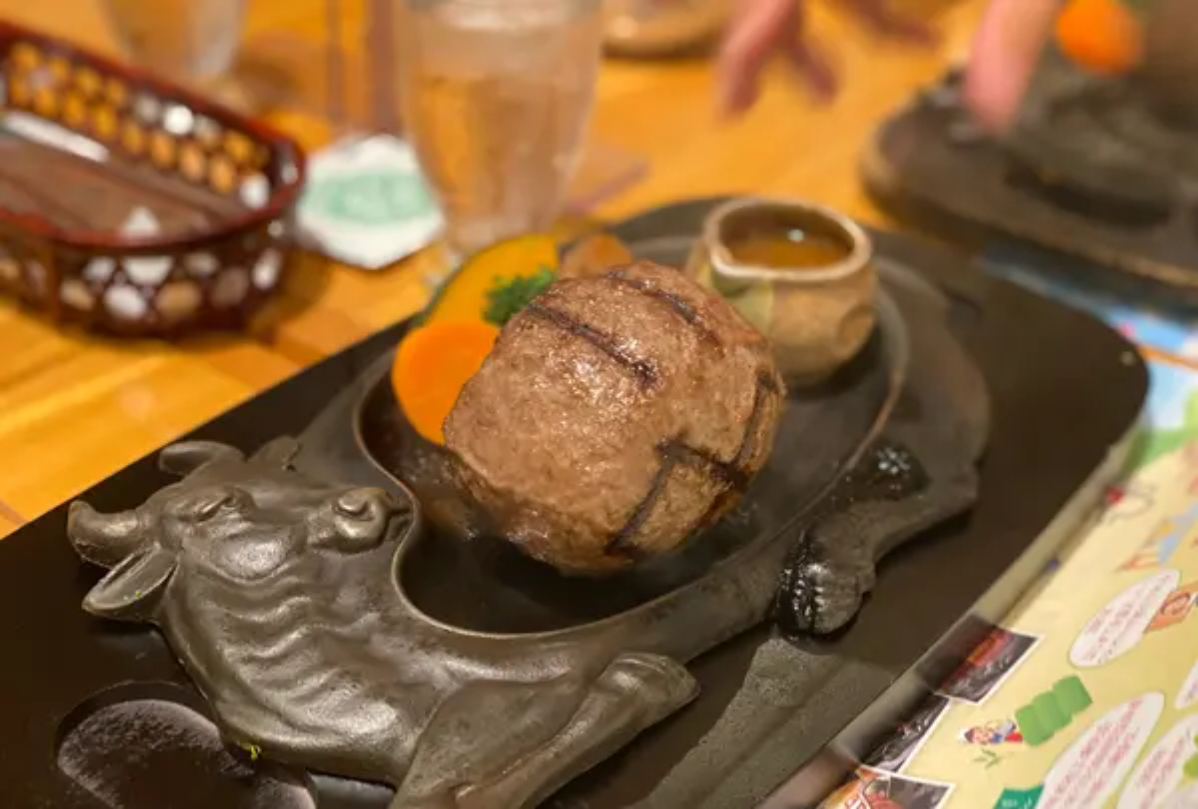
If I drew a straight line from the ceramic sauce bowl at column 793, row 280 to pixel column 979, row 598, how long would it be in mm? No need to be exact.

119

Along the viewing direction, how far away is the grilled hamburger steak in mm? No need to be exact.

533

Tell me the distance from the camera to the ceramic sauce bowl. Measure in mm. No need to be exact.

623

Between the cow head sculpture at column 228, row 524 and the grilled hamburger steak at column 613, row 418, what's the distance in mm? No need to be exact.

113

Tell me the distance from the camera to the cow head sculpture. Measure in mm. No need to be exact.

546

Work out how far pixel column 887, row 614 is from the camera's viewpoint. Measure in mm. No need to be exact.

569

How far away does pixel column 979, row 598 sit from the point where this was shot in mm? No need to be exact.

577

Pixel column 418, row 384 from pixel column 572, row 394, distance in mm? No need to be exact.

83

